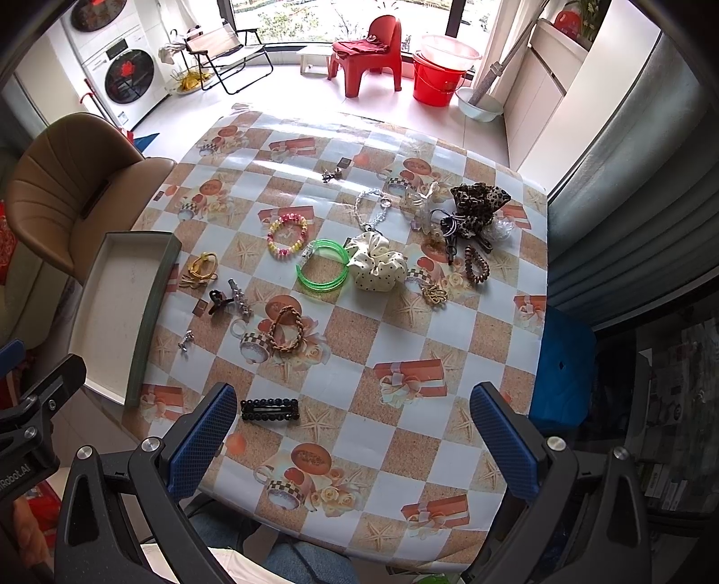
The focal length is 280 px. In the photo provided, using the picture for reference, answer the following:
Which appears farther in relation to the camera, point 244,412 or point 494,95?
point 494,95

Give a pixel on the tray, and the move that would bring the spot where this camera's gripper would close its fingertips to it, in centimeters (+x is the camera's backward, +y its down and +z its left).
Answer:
(148, 314), offset (-21.2, -2.5, 31.3)

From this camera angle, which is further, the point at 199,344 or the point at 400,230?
the point at 400,230

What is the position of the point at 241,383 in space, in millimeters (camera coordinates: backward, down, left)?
(-343, 103, 150)

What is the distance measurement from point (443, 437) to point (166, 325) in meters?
0.440

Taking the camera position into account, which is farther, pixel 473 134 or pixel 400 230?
pixel 473 134

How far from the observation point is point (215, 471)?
0.298m

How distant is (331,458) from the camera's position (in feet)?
1.041

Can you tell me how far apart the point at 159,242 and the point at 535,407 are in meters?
0.796

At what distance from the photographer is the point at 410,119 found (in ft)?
4.253

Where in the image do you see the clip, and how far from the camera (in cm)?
(269, 409), 32.8 cm

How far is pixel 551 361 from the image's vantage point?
49.3 cm

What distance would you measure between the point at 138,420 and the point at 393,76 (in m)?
1.988

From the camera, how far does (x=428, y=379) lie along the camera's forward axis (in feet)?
1.153

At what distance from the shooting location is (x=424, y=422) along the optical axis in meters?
0.333

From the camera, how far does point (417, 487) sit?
0.304 metres

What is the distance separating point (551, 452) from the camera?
2.49 inches

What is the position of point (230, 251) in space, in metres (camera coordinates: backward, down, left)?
(-0.403, -0.088, 0.193)

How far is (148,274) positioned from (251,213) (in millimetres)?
214
